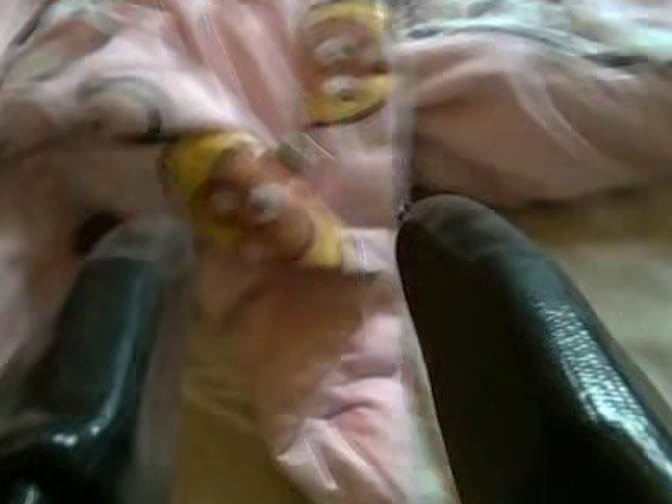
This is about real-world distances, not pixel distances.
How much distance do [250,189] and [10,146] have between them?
0.300ft

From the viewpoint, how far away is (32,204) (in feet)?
0.790

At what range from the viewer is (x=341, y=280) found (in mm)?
255

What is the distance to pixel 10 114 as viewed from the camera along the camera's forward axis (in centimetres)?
22.3

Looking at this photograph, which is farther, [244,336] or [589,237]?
[589,237]

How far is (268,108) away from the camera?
316 millimetres

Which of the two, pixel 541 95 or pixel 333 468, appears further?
pixel 541 95

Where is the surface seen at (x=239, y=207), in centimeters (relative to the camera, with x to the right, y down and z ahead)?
(-3.7, -1.7, 23.8)

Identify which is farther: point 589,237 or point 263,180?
point 589,237

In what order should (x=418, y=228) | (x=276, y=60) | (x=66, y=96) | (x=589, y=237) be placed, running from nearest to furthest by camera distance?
(x=418, y=228) → (x=66, y=96) → (x=276, y=60) → (x=589, y=237)

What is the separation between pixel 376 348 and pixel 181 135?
114 millimetres

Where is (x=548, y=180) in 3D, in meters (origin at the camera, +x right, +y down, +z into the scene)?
(0.111, -0.038, 0.348)

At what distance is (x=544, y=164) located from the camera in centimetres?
34.6

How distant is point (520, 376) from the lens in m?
0.064

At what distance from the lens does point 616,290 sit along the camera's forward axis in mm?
369

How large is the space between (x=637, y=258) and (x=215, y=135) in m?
0.269

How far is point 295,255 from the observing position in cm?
24.8

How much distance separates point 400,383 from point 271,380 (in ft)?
0.182

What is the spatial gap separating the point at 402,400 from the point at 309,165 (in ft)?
0.369

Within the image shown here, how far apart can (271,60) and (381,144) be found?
3.10 inches

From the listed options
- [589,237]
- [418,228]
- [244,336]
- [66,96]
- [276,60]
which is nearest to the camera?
[418,228]

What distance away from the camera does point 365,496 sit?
0.831 feet

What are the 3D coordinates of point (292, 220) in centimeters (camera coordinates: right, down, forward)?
(-1.7, -1.2, 24.2)
